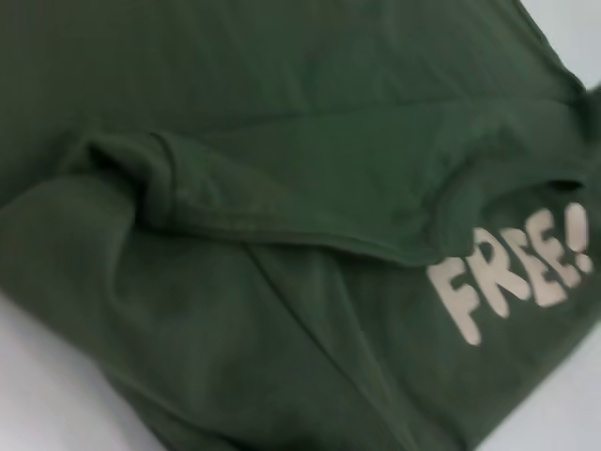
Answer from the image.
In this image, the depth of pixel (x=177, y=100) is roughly 25.6 centimeters.
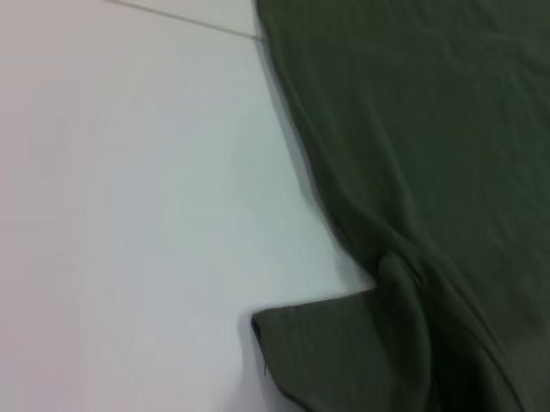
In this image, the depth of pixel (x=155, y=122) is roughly 25.1 centimeters.
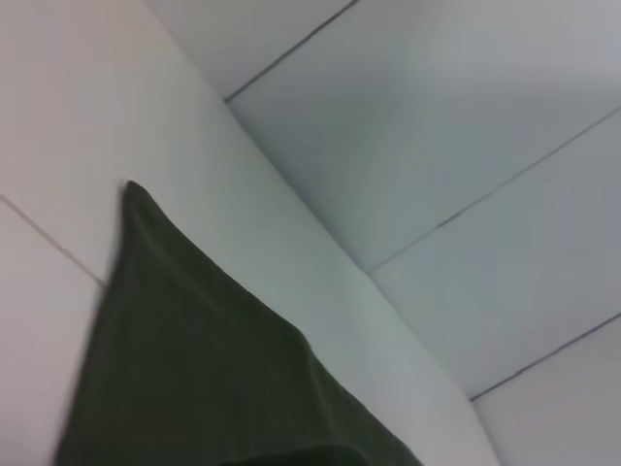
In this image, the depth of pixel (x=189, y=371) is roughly 32.7 centimeters.
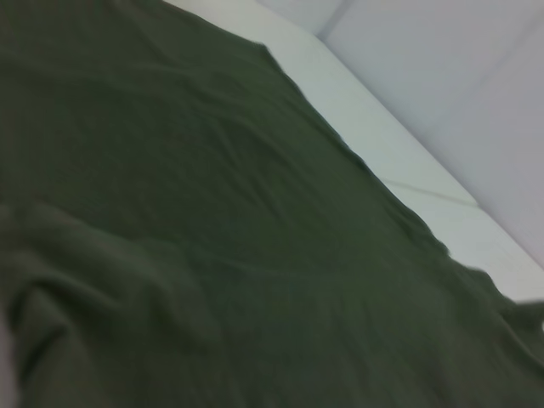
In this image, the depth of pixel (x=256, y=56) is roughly 69.5 centimeters.
